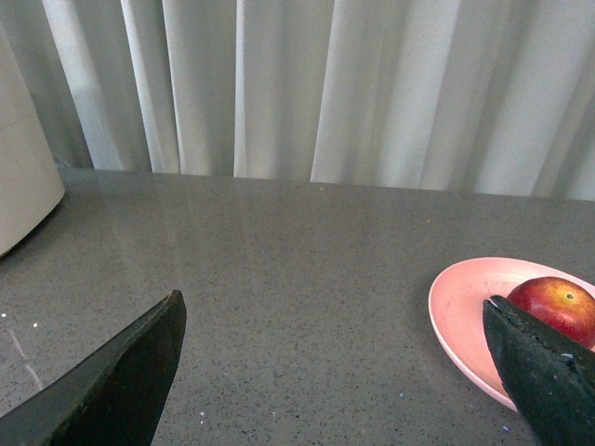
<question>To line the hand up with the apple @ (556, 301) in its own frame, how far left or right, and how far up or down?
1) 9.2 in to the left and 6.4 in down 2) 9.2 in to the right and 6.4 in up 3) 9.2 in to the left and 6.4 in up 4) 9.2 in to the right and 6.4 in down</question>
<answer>4) 9.2 in to the right and 6.4 in down</answer>
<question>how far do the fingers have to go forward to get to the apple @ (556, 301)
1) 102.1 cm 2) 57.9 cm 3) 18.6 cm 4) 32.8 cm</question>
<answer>3) 18.6 cm</answer>
